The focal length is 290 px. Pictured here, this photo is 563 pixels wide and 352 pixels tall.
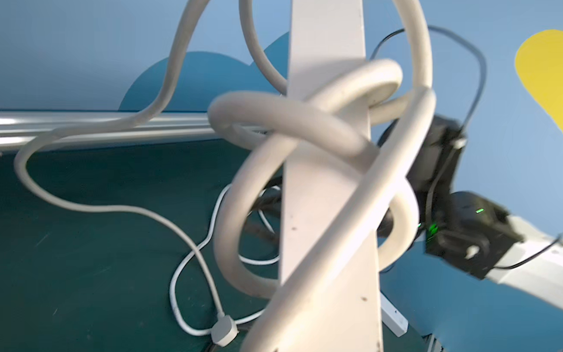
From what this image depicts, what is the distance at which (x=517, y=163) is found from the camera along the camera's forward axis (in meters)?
0.542

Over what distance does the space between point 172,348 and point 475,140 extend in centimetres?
65.9

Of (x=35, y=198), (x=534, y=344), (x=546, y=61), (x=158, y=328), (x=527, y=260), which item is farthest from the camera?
(x=534, y=344)

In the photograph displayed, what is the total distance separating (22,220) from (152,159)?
0.210 m

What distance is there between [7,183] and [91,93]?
153 mm

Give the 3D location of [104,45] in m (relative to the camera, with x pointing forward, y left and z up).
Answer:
(0.451, 0.225, 0.153)

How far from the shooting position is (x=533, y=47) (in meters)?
0.513

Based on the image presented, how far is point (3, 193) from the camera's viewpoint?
41.4 cm

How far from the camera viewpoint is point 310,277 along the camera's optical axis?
59mm

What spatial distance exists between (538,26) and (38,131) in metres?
0.781

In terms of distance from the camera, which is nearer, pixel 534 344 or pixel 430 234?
pixel 430 234

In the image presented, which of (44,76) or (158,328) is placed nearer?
(158,328)

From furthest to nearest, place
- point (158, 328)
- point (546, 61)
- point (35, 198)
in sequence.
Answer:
1. point (546, 61)
2. point (35, 198)
3. point (158, 328)

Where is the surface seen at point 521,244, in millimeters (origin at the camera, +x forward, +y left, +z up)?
(237, -225, -59)

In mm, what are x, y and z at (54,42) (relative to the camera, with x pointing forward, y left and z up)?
(412, 259, 139)

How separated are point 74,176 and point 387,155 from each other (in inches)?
20.62

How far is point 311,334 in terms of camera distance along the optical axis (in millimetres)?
61

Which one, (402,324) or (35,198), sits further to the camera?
(402,324)

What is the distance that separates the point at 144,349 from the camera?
364mm

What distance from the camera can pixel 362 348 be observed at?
0.196 ft

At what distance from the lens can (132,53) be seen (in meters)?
0.482

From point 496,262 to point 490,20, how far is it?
49.6 centimetres

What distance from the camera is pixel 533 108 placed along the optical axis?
52.0 cm
